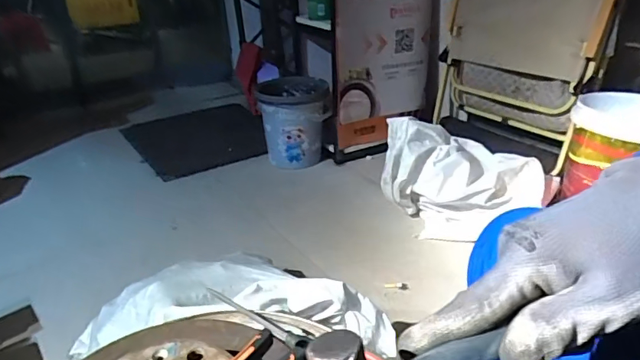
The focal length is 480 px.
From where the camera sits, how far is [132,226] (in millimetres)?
1332

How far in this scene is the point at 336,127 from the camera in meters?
1.656

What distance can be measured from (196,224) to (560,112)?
1072 millimetres

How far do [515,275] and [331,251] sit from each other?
100.8 cm

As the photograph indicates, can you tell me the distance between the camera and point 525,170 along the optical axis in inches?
48.89

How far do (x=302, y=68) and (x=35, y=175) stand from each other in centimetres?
100.2

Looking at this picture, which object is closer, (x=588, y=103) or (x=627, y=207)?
(x=627, y=207)

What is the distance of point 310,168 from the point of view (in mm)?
1680

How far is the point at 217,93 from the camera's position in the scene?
243.4 cm

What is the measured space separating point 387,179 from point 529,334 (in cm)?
105.8

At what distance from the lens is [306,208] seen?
4.698ft

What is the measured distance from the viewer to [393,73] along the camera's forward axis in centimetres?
163.9

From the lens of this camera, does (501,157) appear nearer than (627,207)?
No

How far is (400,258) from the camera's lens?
1.219m

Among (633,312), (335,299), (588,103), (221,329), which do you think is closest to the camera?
(633,312)

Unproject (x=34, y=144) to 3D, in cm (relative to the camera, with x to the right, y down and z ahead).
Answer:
(-106.1, -13.2, 178.1)

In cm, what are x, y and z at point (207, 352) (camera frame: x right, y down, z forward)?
(-10.6, 16.3, 45.2)

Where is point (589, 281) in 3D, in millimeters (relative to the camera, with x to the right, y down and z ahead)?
(127, 48, 226)

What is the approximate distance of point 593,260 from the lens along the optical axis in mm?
225

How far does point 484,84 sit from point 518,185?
0.444 meters

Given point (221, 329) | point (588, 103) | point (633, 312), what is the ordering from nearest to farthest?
1. point (633, 312)
2. point (221, 329)
3. point (588, 103)

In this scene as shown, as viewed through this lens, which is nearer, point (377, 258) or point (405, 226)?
point (377, 258)

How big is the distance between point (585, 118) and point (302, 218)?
79.0 cm
